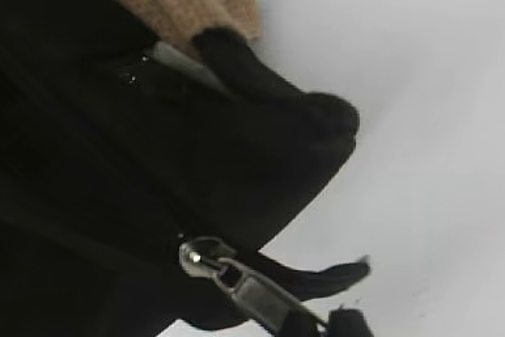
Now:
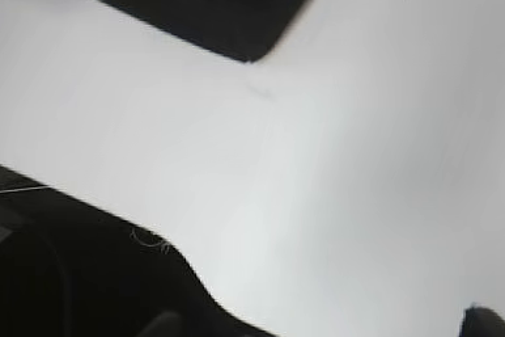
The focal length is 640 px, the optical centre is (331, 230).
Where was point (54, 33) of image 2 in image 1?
out of view
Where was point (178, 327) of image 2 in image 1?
on the gripper
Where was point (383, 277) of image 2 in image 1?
out of view
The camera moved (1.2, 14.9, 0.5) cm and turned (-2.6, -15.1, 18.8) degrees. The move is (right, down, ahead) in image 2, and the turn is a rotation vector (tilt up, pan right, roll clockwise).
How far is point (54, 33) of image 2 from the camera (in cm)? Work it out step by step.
Same point in image 1: out of view, so can't triangulate
Depth by eye ≈ 33.3 cm
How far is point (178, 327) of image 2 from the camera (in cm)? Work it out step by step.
Same point in image 1: it moves with the camera, so can't triangulate
Depth by eye ≈ 11.0 cm
